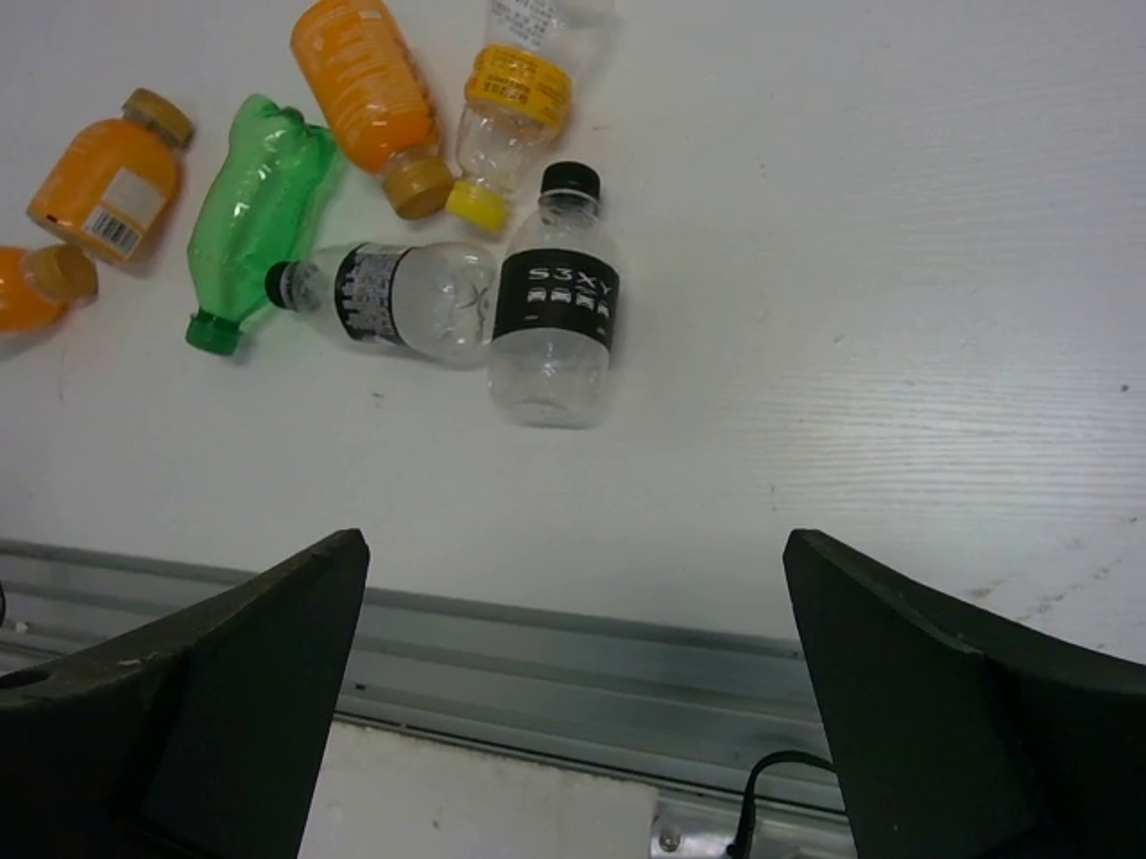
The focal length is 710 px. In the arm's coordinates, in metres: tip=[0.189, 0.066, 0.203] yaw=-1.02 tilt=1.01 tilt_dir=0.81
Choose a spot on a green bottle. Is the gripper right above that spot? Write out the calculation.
Green bottle: at (269, 195)
Where the gripper would land: (738, 527)
Error right in the picture ≈ -0.272 m
Error up in the picture ≈ 0.205 m
Picture right, in the arm's axes = (cos(yaw), sin(yaw)) = (cos(-1.02), sin(-1.02)) = (0.523, -0.852)
Picture up, in the arm's axes = (-sin(yaw), cos(yaw)) = (0.852, 0.523)
Move = error right × picture right + error up × picture up = -0.272 × (0.523, -0.852) + 0.205 × (0.852, 0.523) = (0.032, 0.339) m
New position = tip + move = (0.189, 0.066) + (0.032, 0.339) = (0.221, 0.405) m
Distance to move = √(0.032² + 0.339²) = 0.341 m
Lined up (within 0.02 m)? 0.341 ≥ 0.02, so no
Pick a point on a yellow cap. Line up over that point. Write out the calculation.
Yellow cap: at (471, 201)
Where the gripper would land: (738, 527)
Error right in the picture ≈ -0.133 m
Error up in the picture ≈ 0.179 m
Picture right, in the arm's axes = (cos(yaw), sin(yaw)) = (cos(-1.02), sin(-1.02)) = (0.523, -0.852)
Picture up, in the arm's axes = (-sin(yaw), cos(yaw)) = (0.852, 0.523)
Move = error right × picture right + error up × picture up = -0.133 × (0.523, -0.852) + 0.179 × (0.852, 0.523) = (0.083, 0.207) m
New position = tip + move = (0.189, 0.066) + (0.083, 0.207) = (0.272, 0.273) m
Distance to move = √(0.083² + 0.207²) = 0.223 m
Lined up already (within 0.02 m)? 0.223 ≥ 0.02, so no
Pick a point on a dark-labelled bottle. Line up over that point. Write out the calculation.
Dark-labelled bottle: at (555, 321)
Where the gripper would land: (738, 527)
Error right in the picture ≈ -0.073 m
Error up in the picture ≈ 0.097 m
Picture right, in the arm's axes = (cos(yaw), sin(yaw)) = (cos(-1.02), sin(-1.02)) = (0.523, -0.852)
Picture up, in the arm's axes = (-sin(yaw), cos(yaw)) = (0.852, 0.523)
Move = error right × picture right + error up × picture up = -0.073 × (0.523, -0.852) + 0.097 × (0.852, 0.523) = (0.044, 0.113) m
New position = tip + move = (0.189, 0.066) + (0.044, 0.113) = (0.233, 0.179) m
Distance to move = √(0.044² + 0.113²) = 0.121 m
Lined up already (within 0.02 m)? 0.121 ≥ 0.02, so no
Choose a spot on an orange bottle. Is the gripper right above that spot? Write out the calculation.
Orange bottle: at (348, 43)
Where the gripper would land: (738, 527)
Error right in the picture ≈ -0.194 m
Error up in the picture ≈ 0.268 m
Picture right, in the arm's axes = (cos(yaw), sin(yaw)) = (cos(-1.02), sin(-1.02)) = (0.523, -0.852)
Picture up, in the arm's axes = (-sin(yaw), cos(yaw)) = (0.852, 0.523)
Move = error right × picture right + error up × picture up = -0.194 × (0.523, -0.852) + 0.268 × (0.852, 0.523) = (0.127, 0.305) m
New position = tip + move = (0.189, 0.066) + (0.127, 0.305) = (0.316, 0.371) m
Distance to move = √(0.127² + 0.305²) = 0.330 m
Lined up (within 0.02 m)? 0.330 ≥ 0.02, so no
